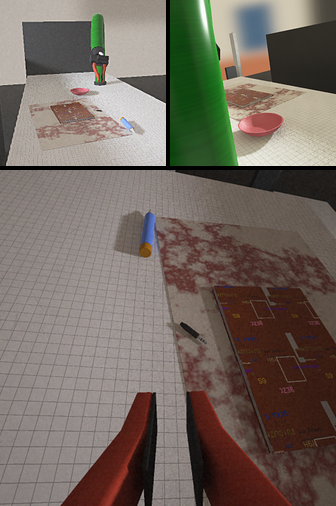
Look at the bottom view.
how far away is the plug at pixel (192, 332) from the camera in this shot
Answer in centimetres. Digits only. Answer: 27.0
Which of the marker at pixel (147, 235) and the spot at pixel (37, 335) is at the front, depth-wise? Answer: spot at pixel (37, 335)
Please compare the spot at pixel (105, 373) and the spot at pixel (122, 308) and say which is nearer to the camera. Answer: spot at pixel (105, 373)
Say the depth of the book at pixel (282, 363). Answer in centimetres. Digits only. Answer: 26.4
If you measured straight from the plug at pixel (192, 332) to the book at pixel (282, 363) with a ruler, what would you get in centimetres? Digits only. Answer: 11.5
